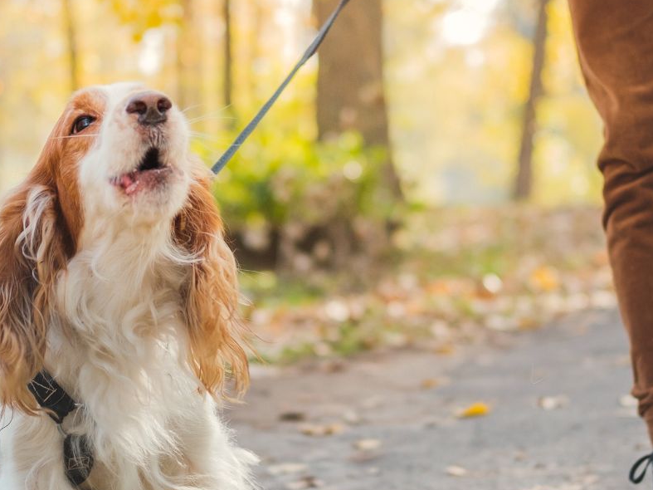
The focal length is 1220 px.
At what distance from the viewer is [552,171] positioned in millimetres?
56812

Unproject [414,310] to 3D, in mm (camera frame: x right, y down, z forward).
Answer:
(677, 503, 9380)

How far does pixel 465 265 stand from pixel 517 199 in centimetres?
1405

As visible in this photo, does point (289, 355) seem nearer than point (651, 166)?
No

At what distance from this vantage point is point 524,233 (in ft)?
55.2

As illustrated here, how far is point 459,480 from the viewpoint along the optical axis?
433 centimetres

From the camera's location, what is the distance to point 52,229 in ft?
8.59

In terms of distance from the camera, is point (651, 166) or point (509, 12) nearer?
point (651, 166)

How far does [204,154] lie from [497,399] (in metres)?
3.25

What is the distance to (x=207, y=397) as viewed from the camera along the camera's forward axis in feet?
8.97

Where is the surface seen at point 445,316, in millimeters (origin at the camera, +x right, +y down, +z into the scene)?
(893, 538, 9102)

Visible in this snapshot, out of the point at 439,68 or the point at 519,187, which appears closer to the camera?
the point at 519,187

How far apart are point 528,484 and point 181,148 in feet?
7.11

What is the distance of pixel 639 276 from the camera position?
292 cm

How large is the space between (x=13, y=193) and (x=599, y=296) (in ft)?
28.1

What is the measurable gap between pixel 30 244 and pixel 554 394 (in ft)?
12.6

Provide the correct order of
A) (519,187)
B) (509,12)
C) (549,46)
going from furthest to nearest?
(509,12), (549,46), (519,187)

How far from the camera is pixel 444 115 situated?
61637 millimetres

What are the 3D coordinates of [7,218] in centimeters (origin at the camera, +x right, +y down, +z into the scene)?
(-69, -6, 265)

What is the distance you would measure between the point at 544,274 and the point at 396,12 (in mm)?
32757

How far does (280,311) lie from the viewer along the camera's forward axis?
29.8 feet

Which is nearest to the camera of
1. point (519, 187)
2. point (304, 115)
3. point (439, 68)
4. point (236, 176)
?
point (236, 176)

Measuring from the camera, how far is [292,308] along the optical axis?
9.25m
